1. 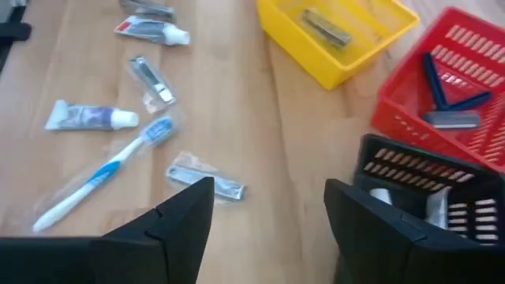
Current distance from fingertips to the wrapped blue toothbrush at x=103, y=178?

Estimated at 0.207 meters.

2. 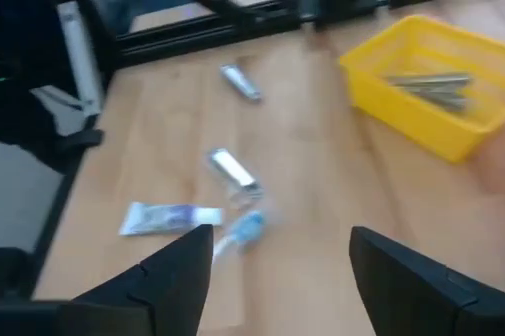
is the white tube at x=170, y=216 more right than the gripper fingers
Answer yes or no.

no

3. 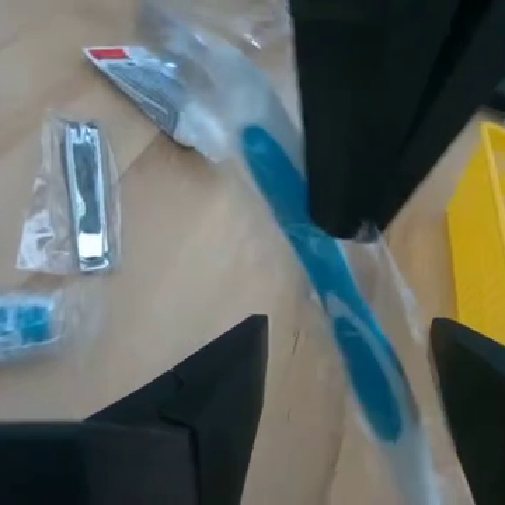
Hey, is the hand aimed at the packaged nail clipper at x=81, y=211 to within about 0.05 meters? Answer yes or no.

no

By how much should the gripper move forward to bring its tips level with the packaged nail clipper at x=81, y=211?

Approx. 0.091 meters.

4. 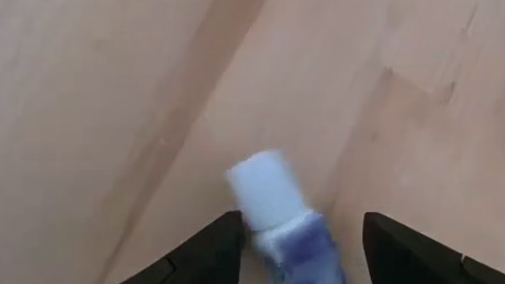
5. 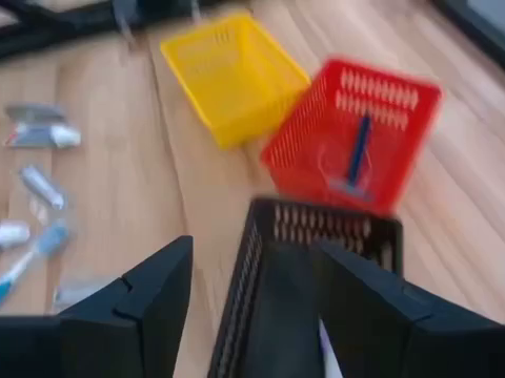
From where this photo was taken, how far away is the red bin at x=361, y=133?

That's 0.350 meters.

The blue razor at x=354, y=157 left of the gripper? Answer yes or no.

no

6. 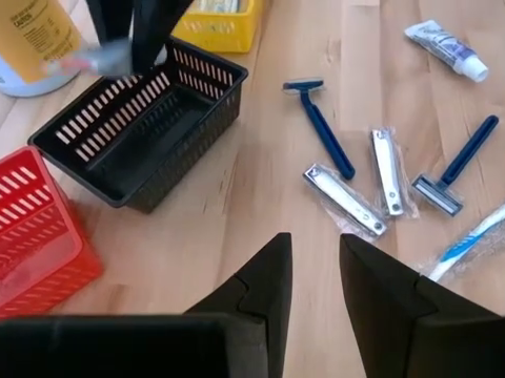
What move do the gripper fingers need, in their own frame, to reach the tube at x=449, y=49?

Roughly 0.152 meters right, 0.074 meters up and 0.269 meters forward.

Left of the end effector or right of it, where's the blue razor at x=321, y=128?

Right, no doubt.

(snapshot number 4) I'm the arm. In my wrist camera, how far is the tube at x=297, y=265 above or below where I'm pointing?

That's 0.004 meters down, gripper frame.

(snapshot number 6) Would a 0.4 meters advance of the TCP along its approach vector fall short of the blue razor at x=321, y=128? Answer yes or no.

no

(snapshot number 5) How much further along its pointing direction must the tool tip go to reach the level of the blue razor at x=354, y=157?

Estimated 0.230 meters.

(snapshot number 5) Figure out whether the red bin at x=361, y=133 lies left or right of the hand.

From what I can see, right.

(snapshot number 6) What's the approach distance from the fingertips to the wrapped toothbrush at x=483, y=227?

Approx. 0.139 meters.

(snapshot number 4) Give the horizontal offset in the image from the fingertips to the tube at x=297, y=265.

0.003 meters left, more or less.

